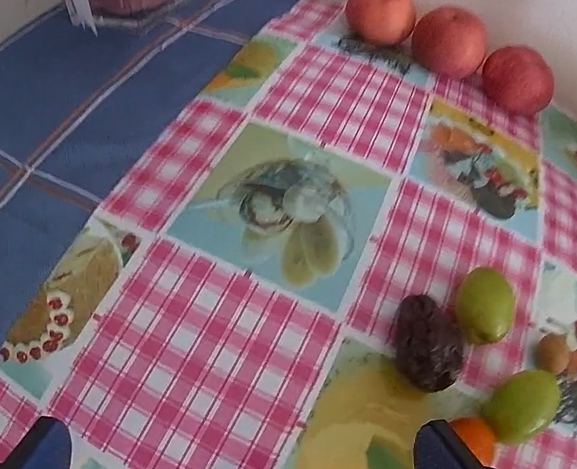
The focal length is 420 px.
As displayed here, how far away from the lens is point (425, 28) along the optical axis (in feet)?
1.179

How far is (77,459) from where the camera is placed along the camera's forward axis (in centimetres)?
17.0

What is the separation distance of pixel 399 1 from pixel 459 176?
0.650 feet

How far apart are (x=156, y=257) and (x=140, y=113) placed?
136mm

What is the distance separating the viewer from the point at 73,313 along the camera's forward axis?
21.3cm

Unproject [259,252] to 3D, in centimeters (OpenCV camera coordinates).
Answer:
(-1.8, 1.1, 24.9)

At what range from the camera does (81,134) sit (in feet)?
0.946

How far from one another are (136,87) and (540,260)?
1.147 feet

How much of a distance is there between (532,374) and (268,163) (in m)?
0.216

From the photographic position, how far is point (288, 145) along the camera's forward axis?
0.978 ft

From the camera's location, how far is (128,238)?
243 mm

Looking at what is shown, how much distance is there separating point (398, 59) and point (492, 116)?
0.356 feet

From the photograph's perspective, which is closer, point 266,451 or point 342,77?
point 266,451

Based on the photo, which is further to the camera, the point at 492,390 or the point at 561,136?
the point at 561,136

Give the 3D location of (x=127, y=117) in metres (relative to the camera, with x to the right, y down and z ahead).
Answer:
(-0.123, -0.096, 0.301)

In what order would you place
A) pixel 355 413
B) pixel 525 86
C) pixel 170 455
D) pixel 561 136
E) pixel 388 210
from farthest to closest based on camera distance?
pixel 561 136, pixel 525 86, pixel 388 210, pixel 355 413, pixel 170 455

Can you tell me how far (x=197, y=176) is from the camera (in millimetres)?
275

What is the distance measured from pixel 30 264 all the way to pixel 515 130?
1.410 ft

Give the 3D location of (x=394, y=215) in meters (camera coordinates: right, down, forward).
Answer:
(0.072, -0.014, 0.276)

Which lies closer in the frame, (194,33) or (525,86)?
(525,86)

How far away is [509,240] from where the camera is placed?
0.915 ft

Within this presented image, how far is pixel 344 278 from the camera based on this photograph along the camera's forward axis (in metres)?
0.246

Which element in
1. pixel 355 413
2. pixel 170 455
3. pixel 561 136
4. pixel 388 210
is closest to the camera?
pixel 170 455
